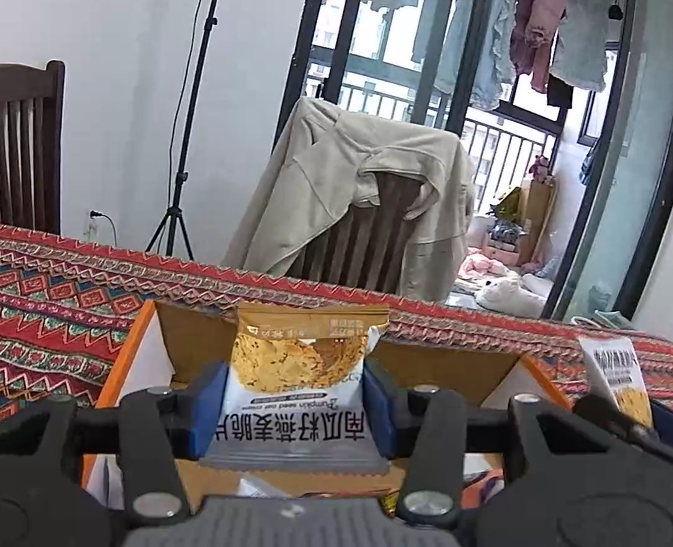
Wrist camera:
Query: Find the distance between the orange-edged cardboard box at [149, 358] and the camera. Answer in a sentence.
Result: Relative to the camera, the orange-edged cardboard box at [149, 358] sits at a depth of 1.0 ft.
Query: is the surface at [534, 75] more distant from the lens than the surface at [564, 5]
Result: Yes.
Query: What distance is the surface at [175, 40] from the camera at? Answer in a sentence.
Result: The distance from the camera to the surface at [175, 40] comes out to 5.0 ft.
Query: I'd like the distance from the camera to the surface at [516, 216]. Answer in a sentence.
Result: The surface at [516, 216] sits 12.6 ft from the camera.
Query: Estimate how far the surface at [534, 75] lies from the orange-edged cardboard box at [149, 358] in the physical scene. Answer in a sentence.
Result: In the real scene, the orange-edged cardboard box at [149, 358] and the surface at [534, 75] are separated by 11.4 ft, point to point.
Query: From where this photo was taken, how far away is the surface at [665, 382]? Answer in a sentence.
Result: The estimated depth of the surface at [665, 382] from the camera is 1.9 ft.
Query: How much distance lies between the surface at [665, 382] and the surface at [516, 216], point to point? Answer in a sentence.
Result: Measured in 3D, the distance from the surface at [665, 382] to the surface at [516, 216] is 11.4 ft.
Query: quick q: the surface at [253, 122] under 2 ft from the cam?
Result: No.
